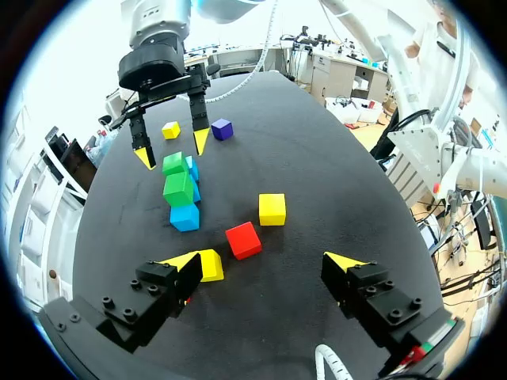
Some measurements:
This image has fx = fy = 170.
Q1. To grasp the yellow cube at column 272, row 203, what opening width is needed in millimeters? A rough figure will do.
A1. 30 mm.

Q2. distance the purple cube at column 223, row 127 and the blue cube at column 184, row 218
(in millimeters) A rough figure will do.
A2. 191 mm.

